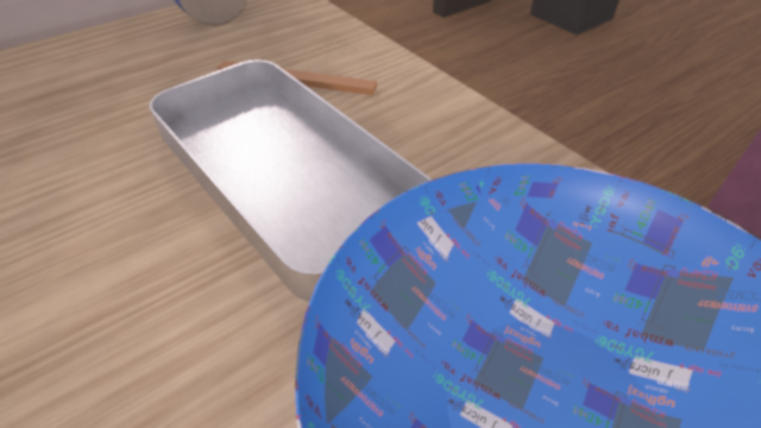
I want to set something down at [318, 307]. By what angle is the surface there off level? 69°
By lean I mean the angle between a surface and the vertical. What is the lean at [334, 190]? 90°
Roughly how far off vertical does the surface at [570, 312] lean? 59°
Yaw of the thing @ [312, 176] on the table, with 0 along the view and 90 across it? 39°
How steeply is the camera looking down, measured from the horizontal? 46°
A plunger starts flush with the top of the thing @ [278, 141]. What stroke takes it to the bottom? 28mm
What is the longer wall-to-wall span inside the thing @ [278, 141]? 247mm
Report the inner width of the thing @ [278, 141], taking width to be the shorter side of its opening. 114mm
